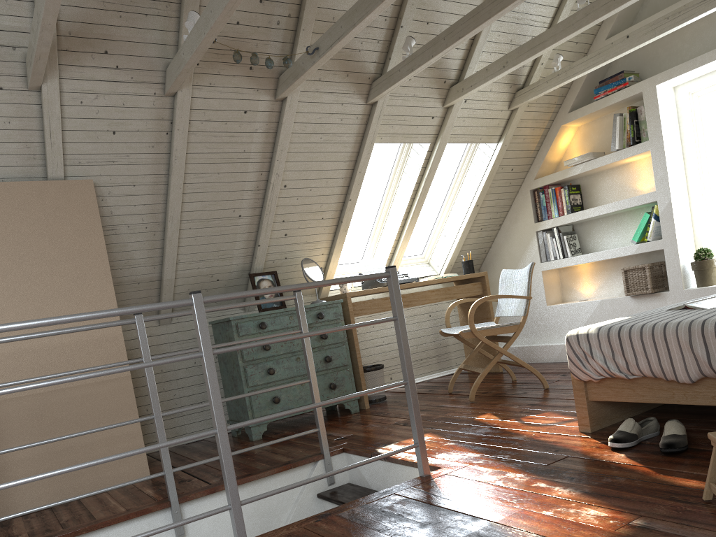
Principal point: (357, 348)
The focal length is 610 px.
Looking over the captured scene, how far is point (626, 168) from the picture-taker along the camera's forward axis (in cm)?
441

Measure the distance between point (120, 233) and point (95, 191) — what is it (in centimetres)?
30

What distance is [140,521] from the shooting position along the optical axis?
104 inches

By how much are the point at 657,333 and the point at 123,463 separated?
8.24ft

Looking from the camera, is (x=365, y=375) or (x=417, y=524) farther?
(x=365, y=375)

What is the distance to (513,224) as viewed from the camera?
5122mm

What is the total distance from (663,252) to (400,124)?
2.05 m

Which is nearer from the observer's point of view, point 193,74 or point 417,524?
point 417,524

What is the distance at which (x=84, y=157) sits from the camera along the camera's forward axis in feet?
9.97

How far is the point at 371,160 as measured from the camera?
433cm

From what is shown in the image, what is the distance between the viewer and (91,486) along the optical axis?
3018mm

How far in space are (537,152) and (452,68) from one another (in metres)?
1.29

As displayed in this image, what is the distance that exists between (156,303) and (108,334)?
53.8 inches

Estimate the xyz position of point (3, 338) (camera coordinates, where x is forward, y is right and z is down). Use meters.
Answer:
(2.35, -1.36, -0.04)

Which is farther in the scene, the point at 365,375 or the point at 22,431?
the point at 365,375

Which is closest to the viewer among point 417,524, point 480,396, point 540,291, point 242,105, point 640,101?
point 417,524

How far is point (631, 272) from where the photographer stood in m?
4.28

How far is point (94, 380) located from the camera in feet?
9.97

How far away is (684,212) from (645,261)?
467 mm

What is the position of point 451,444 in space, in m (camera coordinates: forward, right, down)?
(2.83, 0.43, 0.44)

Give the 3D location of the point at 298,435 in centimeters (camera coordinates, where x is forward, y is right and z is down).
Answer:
(300, -29, 43)

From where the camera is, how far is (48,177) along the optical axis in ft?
9.78

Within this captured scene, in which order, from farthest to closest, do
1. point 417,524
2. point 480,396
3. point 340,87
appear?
1. point 480,396
2. point 340,87
3. point 417,524
